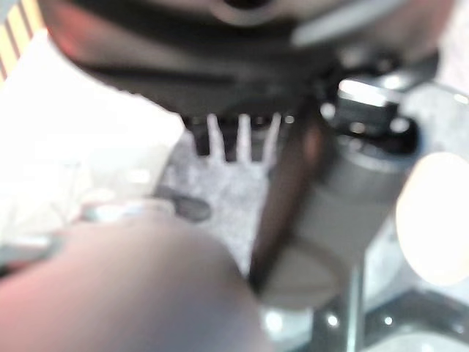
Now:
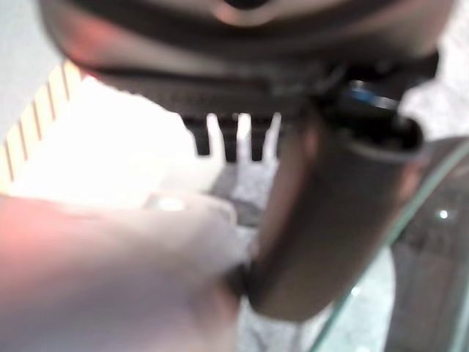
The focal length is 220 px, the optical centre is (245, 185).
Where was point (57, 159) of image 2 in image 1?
out of view
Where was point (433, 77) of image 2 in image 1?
on the gripper
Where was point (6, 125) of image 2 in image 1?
out of view
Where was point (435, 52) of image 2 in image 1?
on the gripper
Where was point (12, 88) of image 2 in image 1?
out of view
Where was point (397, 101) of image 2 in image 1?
on the gripper
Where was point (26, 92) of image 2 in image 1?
out of view
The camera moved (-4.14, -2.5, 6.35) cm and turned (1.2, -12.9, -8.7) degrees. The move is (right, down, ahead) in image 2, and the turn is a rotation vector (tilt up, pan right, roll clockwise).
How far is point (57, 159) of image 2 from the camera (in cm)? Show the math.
In image 1: out of view, so can't triangulate
Estimated depth ≈ 51.7 cm
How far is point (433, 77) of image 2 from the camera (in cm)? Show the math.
In image 1: it moves with the camera, so can't triangulate
Estimated depth ≈ 5.1 cm
